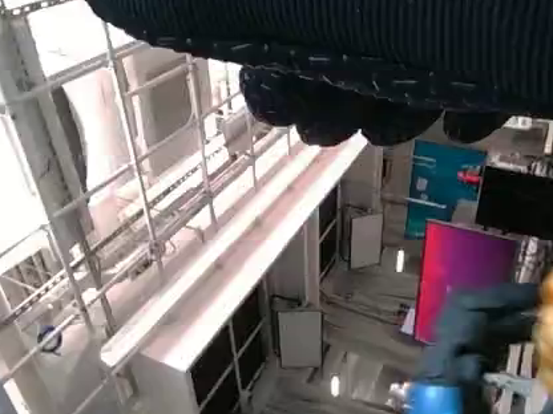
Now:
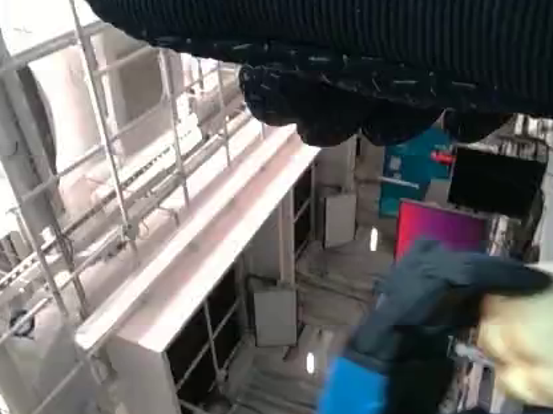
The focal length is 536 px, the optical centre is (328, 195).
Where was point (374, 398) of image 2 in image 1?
moved
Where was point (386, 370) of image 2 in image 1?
moved
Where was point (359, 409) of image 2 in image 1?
moved
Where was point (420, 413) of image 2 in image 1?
moved
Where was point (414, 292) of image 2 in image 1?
moved
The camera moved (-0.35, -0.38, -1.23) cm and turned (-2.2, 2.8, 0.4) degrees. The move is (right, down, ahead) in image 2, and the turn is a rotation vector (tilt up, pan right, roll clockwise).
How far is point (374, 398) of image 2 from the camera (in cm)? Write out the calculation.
Match in image 1: it moved, so can't triangulate
Depth ≈ 21.6 cm
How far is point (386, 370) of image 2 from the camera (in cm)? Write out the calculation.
Match in image 1: it moved, so can't triangulate
Depth ≈ 21.7 cm
